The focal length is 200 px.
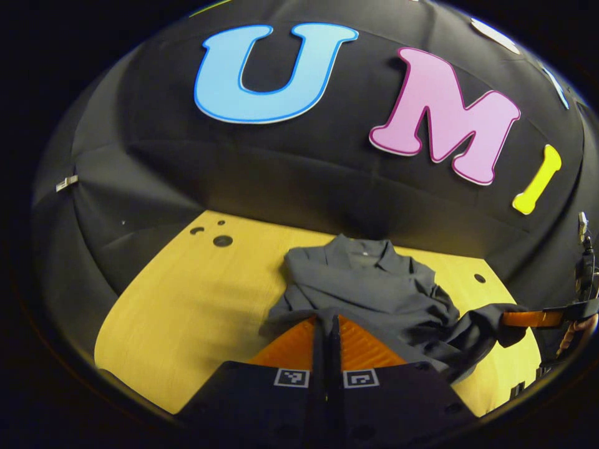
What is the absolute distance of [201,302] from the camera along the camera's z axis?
13.05 inches

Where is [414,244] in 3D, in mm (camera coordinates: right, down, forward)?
(356, 71, 544)

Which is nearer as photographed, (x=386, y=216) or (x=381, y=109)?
(x=381, y=109)

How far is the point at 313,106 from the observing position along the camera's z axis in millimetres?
323

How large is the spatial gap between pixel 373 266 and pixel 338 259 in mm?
100

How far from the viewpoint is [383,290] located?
33.9 centimetres

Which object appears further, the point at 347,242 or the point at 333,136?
the point at 347,242

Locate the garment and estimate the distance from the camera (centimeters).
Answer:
(366, 284), 34.7 centimeters

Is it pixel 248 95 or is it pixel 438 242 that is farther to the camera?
pixel 438 242

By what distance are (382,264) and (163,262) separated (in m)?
0.57

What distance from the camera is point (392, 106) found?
0.29 meters

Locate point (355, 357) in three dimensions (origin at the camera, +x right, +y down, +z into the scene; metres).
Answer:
(0.026, 0.079, 0.079)

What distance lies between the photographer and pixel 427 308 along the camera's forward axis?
0.30m

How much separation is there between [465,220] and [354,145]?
1.334 ft

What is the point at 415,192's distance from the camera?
1.349ft

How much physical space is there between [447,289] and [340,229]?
0.37m

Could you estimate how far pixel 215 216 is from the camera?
0.61m

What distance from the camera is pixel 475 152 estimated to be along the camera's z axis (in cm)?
29.3
